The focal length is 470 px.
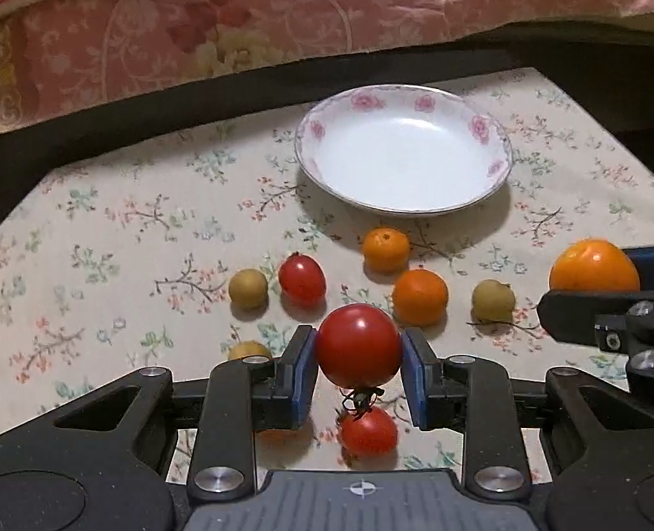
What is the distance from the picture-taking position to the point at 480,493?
5.7 cm

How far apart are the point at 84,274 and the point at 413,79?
386 mm

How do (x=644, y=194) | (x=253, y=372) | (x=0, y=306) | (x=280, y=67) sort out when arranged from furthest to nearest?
(x=280, y=67) → (x=644, y=194) → (x=0, y=306) → (x=253, y=372)

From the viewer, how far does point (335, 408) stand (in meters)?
0.27

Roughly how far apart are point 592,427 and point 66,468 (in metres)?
0.09

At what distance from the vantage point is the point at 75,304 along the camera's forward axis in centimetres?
31.7

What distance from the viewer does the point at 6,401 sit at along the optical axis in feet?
0.87

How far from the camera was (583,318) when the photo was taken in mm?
132

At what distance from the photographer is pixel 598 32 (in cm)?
51.3

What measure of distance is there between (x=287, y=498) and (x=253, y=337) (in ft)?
0.82

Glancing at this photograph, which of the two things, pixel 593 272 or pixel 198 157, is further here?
pixel 198 157

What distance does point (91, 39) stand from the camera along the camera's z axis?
37.8 cm

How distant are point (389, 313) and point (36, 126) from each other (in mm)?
384

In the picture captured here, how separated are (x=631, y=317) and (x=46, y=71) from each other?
49.5 cm

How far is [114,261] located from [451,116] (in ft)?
1.07

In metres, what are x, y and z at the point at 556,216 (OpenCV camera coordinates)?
(0.191, -0.039, 0.364)

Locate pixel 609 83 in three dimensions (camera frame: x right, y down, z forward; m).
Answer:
(0.418, -0.265, 0.578)

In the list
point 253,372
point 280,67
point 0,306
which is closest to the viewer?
point 253,372

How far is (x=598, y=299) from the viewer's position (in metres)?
0.13

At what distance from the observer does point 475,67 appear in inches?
19.52

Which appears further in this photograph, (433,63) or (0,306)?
(433,63)

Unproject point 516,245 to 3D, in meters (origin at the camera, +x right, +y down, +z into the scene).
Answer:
(0.145, -0.014, 0.344)

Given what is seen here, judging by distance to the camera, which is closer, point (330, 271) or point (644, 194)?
point (330, 271)
